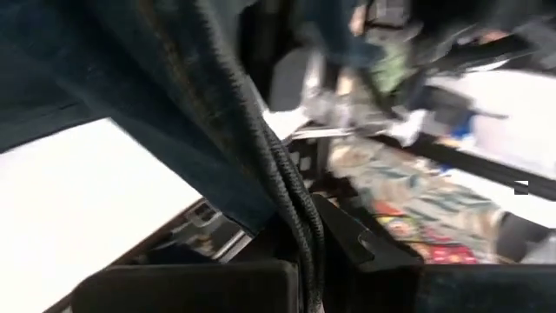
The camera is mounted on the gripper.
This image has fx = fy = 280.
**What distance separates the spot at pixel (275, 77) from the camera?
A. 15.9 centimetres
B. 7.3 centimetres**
A. 15.9 centimetres

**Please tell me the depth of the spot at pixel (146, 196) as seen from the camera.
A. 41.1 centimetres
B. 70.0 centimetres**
A. 41.1 centimetres

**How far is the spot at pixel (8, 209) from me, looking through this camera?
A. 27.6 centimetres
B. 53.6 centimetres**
A. 27.6 centimetres

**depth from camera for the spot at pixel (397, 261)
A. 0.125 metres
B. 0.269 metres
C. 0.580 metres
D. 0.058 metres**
D. 0.058 metres

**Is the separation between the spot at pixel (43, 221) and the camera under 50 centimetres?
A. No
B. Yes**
B. Yes

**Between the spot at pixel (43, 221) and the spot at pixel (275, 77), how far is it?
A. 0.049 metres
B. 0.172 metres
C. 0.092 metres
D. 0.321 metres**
D. 0.321 metres

